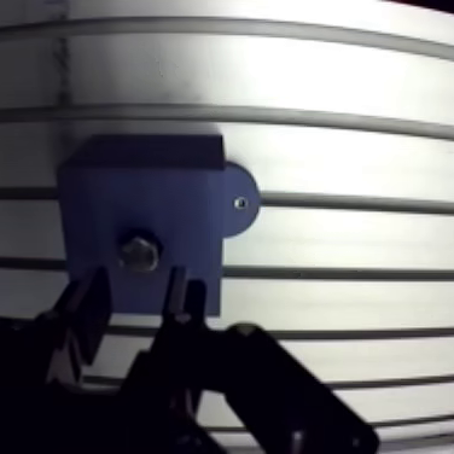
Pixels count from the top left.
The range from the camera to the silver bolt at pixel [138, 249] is 7.9 inches.
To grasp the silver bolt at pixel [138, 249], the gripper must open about 0.7 inches.
